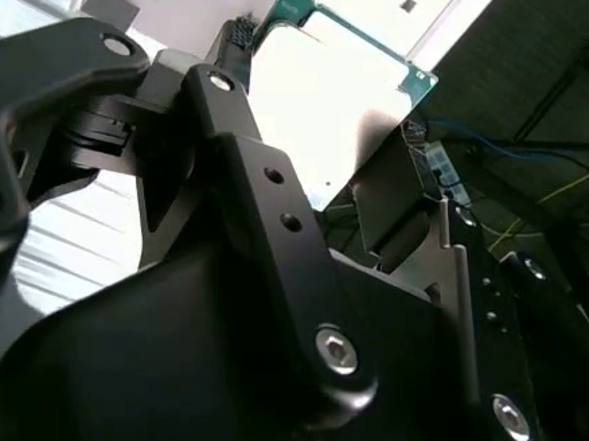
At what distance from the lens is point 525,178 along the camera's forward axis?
1.393m

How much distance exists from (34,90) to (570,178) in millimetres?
1516

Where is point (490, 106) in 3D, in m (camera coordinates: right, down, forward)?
(0.450, -0.262, 1.244)

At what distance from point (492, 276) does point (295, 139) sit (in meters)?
0.069

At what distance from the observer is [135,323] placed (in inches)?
2.64

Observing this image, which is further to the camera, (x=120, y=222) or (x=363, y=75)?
(x=120, y=222)

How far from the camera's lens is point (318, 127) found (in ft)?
0.501

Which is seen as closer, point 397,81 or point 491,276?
point 491,276

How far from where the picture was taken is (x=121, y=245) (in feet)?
1.489

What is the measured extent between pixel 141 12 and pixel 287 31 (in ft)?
0.729

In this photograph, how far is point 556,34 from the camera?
3.713ft

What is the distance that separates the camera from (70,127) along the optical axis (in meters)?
0.105

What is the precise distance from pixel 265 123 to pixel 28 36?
0.070 metres

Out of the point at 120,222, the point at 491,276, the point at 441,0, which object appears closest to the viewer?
the point at 491,276

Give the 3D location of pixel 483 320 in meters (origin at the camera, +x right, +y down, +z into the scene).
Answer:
(0.033, 0.018, 0.095)

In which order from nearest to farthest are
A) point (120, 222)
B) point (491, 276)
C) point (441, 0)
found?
1. point (491, 276)
2. point (441, 0)
3. point (120, 222)

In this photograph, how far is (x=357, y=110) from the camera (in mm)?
151

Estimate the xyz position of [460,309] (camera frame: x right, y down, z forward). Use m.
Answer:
(0.030, 0.016, 0.096)

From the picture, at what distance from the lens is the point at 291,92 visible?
0.480ft

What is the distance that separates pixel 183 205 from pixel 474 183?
1364mm

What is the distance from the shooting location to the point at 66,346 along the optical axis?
60 mm

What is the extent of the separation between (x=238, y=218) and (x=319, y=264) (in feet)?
0.048

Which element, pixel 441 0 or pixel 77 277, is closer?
pixel 441 0
